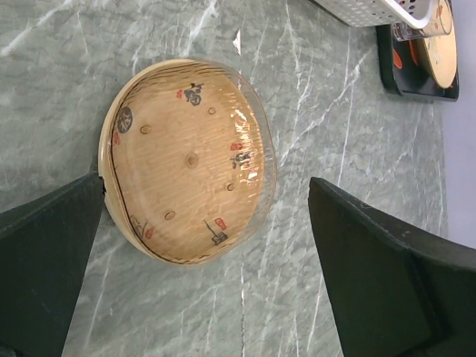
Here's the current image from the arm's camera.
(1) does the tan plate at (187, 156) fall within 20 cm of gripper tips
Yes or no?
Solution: yes
